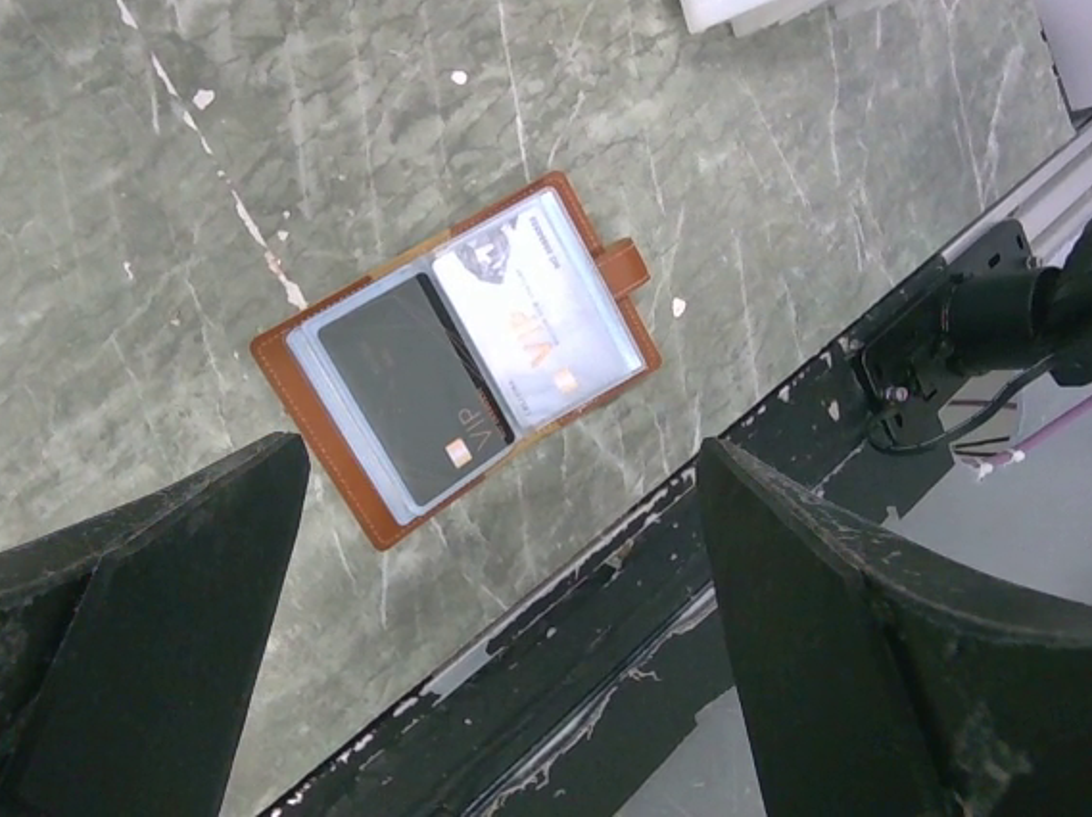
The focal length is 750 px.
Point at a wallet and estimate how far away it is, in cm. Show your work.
Position in the image: (499, 328)
Endpoints: (410, 250), (533, 441)
Size in pixels = √((533 − 410)² + (441 − 250)²) = 227 px
Real size ≈ 10.4 cm
Distance from the camera = focal length × real size / size in pixels = 750 × 10.4 / 227 = 34.4 cm
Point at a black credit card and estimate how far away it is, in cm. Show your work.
Position in the image: (402, 357)
Endpoints: (370, 302), (469, 475)
Size in pixels = √((469 − 370)² + (475 − 302)²) = 199 px
Real size ≈ 8.5 cm
Distance from the camera = focal length × real size / size in pixels = 750 × 8.5 / 199 = 32.0 cm
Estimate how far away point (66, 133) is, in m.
0.271
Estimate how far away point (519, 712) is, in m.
0.347
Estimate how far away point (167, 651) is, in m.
0.099
